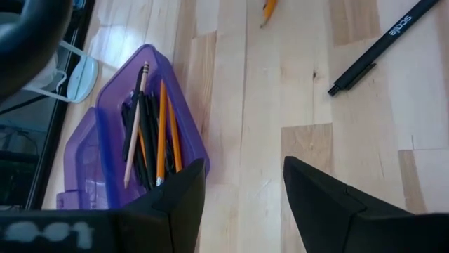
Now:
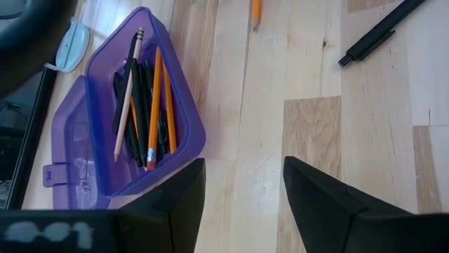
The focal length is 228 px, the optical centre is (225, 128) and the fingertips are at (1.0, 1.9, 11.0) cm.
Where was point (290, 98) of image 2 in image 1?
[286, 125]
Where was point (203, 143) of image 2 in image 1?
[207, 169]
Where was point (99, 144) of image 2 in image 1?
[110, 173]
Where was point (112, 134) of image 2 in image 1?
[122, 162]
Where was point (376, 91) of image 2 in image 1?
[364, 119]
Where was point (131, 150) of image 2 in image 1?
[140, 178]
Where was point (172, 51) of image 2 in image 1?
[176, 82]
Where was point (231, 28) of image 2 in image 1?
[230, 61]
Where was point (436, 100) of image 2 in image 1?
[417, 126]
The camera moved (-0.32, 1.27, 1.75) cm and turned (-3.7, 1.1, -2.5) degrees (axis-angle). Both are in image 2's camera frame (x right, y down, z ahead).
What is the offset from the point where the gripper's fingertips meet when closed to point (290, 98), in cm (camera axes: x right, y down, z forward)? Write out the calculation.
Match in image 1: (286, 125)
Lens distortion: small
Without the rotation = (286, 125) rotated by (3.7, -1.1, 2.5) degrees = (282, 113)
Parallax in y = 113 − 98 = 15 px
Pixels from centre = 113 − 128 = -15 px
Depth = (focal length × move down − pixels from centre × move ahead) ÷ parallax = (228 × 1.27 − (-15) × 1.75) ÷ 15 = (289.56 − (-26.25)) ÷ 15 = 315.81 ÷ 15 = 21.1 cm
Right of the camera = (x − centre x) × depth ÷ focal length = (290 − 225) × 21.1 ÷ 228 = 6.0 cm
Down from the camera = (y − centre y) × depth ÷ focal length = (98 − 128) × 21.1 ÷ 228 = -2.8 cm
Offset = (right, down, depth) − fingertips = (6.0, -2.8, 21.1) − (1.0, 1.9, 11.0) = (5.0, -4.7, 10.1) cm
Would the fingertips close on that exact spot? no
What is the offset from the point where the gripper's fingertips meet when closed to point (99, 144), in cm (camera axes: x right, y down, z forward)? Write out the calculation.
Match in image 1: (110, 173)
Lens distortion: small
Without the rotation = (110, 173) rotated by (3.7, -1.1, 2.5) degrees = (104, 153)
Parallax in y = 153 − 144 = 9 px, too small to triangulate
Estimated depth ≈ 28.7 cm
Right of the camera = (x − centre x) × depth ÷ focal length = (99 − 225) × 28.7 ÷ 228 = -15.9 cm
Down from the camera = (y − centre y) × depth ÷ focal length = (144 − 128) × 28.7 ÷ 228 = 2.0 cm
Offset = (right, down, depth) − fingertips = (-15.9, 2.0, 28.7) − (1.0, 1.9, 11.0) = (-16.9, 0.1, 17.7) cm
Would the fingertips close on that exact spot? no
